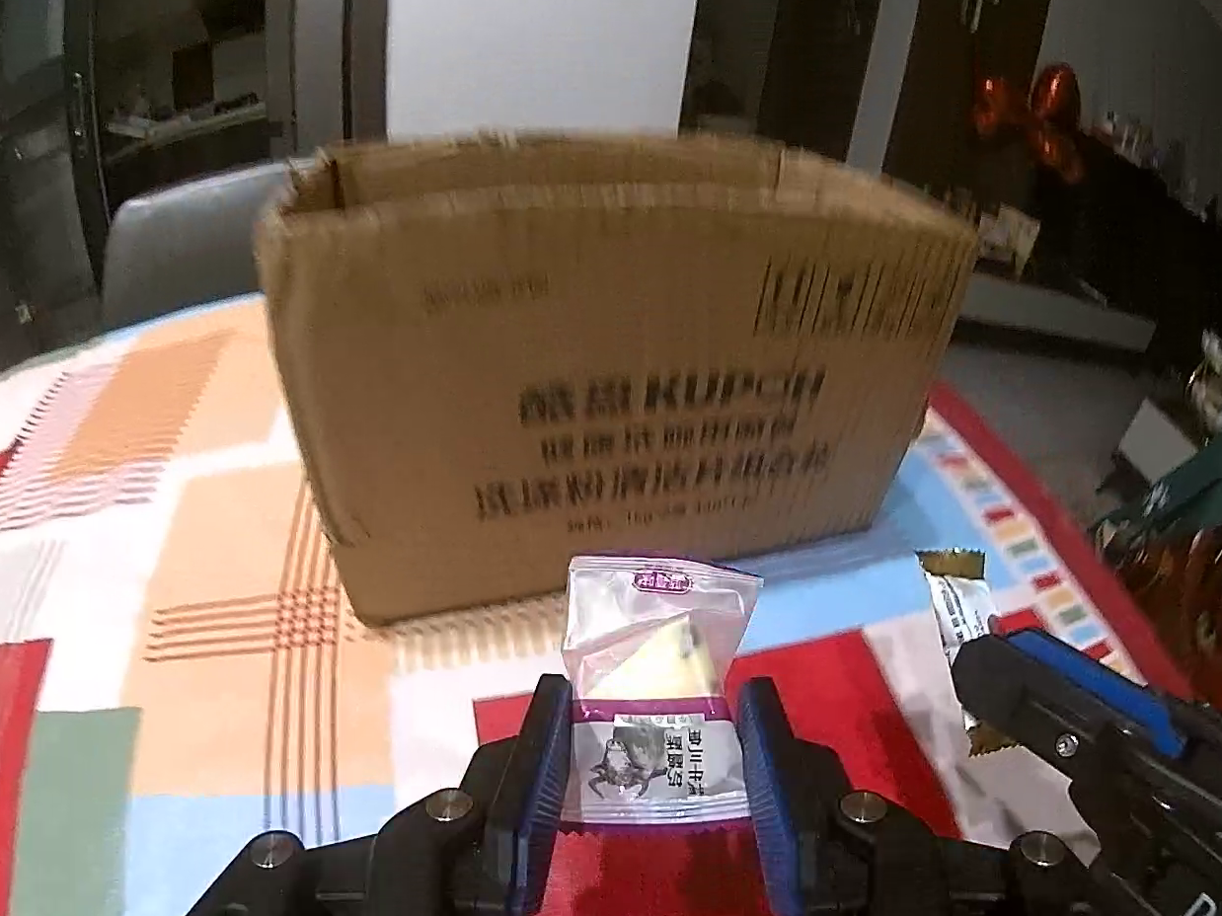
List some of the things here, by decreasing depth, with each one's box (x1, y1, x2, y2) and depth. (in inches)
red balloon: [972, 78, 1027, 138], 64.2 in
red balloon: [1031, 123, 1085, 185], 63.0 in
red balloon: [1030, 63, 1082, 131], 62.6 in
brown cardboard box: [258, 137, 975, 625], 6.2 in

